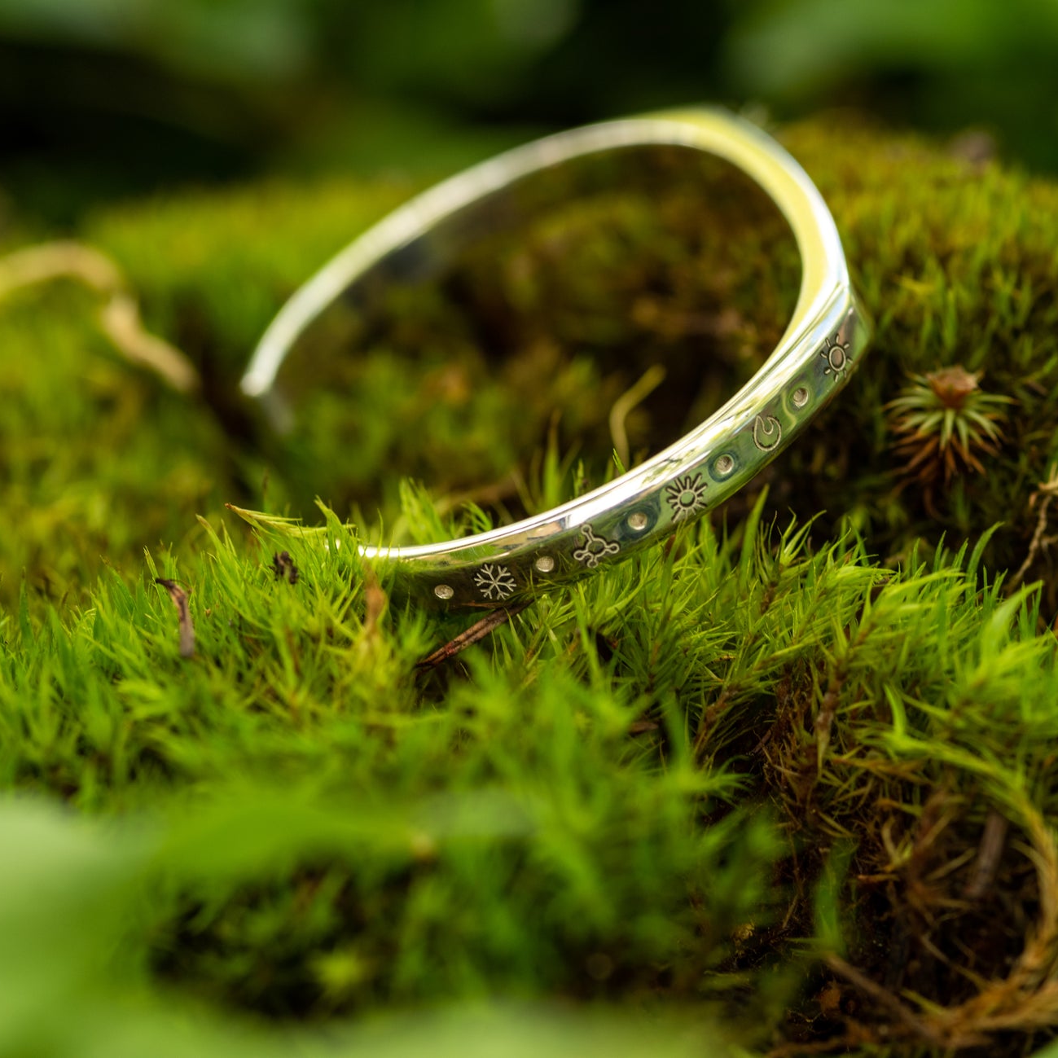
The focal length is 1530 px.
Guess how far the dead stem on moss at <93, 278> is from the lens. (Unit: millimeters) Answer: 213 mm.
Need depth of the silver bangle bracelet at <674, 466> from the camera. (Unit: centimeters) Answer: 12.8 cm.
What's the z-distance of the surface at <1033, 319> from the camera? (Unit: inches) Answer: 5.8 in.
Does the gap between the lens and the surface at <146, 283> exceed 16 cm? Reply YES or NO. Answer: YES.
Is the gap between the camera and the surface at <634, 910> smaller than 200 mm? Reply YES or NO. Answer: YES.
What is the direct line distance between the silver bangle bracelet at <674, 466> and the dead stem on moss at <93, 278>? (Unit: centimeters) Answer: 11.7 cm.
